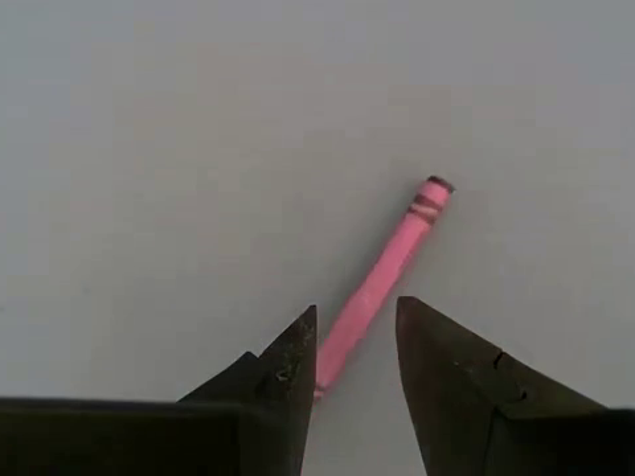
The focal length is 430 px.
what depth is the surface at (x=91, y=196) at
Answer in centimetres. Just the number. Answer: 13.2
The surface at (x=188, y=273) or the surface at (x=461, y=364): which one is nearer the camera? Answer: surface at (x=461, y=364)
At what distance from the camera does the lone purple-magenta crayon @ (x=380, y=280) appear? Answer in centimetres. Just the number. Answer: 12.4
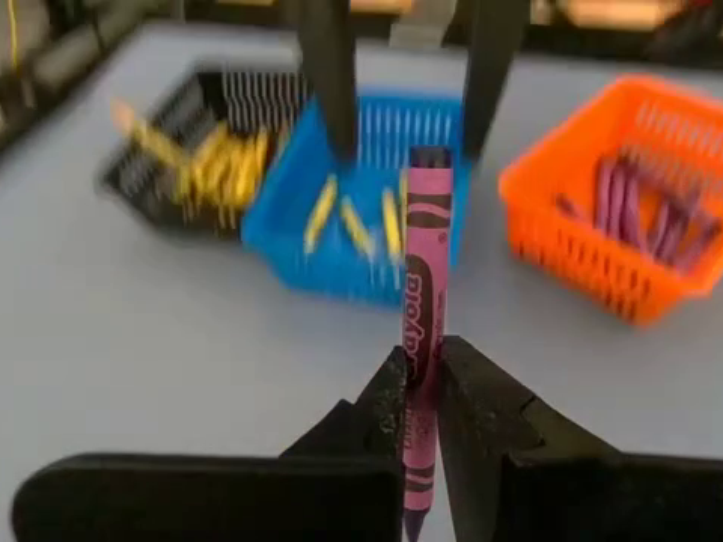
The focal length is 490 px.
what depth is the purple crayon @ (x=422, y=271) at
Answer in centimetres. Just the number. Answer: 9.5
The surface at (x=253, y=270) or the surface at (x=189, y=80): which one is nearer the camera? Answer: surface at (x=253, y=270)
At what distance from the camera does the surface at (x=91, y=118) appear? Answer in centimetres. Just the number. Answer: 43.6
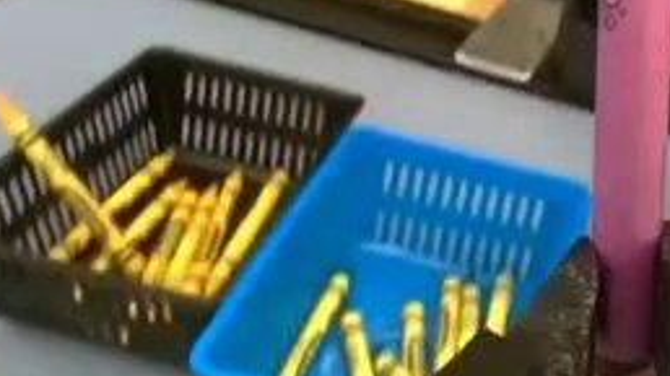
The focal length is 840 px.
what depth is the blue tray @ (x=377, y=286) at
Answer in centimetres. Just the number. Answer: 38.3
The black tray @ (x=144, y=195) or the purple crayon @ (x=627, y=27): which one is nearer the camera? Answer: purple crayon
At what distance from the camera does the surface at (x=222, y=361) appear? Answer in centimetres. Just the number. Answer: 28.7
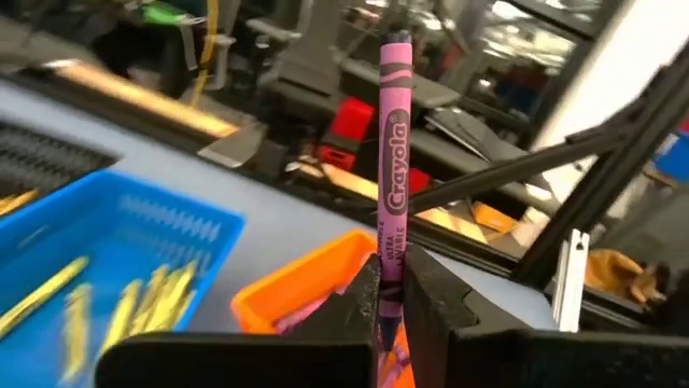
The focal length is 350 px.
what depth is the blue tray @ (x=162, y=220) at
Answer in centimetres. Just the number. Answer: 26.6
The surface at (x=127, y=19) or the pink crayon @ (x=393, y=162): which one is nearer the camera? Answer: pink crayon @ (x=393, y=162)
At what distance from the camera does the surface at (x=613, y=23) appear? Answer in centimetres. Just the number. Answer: 265.6
